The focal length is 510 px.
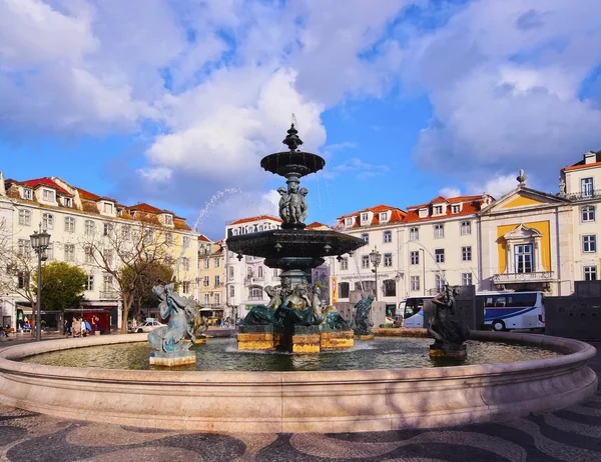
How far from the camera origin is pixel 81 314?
131 ft

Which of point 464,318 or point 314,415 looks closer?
point 314,415

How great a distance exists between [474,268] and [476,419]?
4722 centimetres

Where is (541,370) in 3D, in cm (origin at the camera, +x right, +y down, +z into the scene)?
(307, 178, 649)

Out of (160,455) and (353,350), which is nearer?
(160,455)

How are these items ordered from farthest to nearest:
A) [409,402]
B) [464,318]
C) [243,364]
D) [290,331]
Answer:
[464,318] > [290,331] > [243,364] > [409,402]

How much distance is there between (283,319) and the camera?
11.3 metres

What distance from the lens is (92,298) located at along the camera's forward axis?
160 feet

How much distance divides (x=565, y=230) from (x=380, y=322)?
2742 cm

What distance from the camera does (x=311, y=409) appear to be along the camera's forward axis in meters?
5.64

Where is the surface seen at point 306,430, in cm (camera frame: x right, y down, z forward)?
(6, 218, 555)

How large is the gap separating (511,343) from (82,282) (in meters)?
40.3

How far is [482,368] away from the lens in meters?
5.99

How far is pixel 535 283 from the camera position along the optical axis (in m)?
46.2

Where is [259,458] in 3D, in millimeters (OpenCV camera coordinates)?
(-381, 2139, 4789)

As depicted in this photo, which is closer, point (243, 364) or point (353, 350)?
point (243, 364)

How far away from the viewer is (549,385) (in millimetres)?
6656

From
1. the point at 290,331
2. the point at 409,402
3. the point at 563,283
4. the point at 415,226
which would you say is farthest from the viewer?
the point at 415,226

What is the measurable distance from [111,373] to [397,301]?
50.8 metres

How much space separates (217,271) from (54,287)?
1086 inches

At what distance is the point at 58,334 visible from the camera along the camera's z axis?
37000 mm

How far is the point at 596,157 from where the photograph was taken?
1810 inches

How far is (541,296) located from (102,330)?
3058 cm
